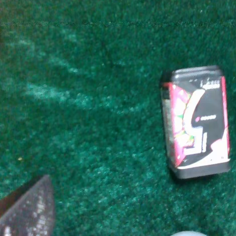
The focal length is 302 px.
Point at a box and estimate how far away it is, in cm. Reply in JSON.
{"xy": [198, 123], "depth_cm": 21.6}
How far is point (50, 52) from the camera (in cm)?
23.0
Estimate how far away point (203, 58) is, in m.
0.255
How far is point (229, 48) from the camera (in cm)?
25.9
